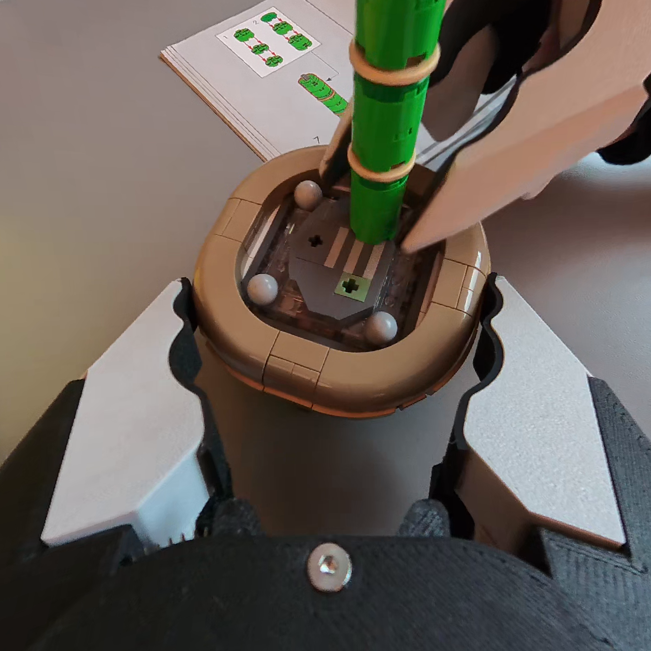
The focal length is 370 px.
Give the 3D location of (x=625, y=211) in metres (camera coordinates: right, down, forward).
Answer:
(0.152, -0.058, 0.181)

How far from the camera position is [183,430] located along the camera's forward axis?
2.99 inches

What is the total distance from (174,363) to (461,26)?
0.415 ft

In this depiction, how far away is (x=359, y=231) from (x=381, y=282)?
0.059ft

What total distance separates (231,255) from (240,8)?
0.238 meters

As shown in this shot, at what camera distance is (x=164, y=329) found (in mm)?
103

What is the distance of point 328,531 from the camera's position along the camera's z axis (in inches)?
5.64

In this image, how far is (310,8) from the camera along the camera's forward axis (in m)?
0.245

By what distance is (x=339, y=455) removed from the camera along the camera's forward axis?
5.98 inches

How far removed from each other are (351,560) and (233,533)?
1.9cm

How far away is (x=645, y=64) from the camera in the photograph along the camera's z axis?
0.259 feet

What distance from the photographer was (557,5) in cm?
12.7

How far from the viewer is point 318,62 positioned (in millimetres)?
228

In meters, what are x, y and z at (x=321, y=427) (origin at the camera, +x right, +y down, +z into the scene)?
(-0.001, 0.041, 0.156)

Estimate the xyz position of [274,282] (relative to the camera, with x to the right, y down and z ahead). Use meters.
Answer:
(-0.016, -0.014, 0.121)

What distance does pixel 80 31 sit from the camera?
0.824ft
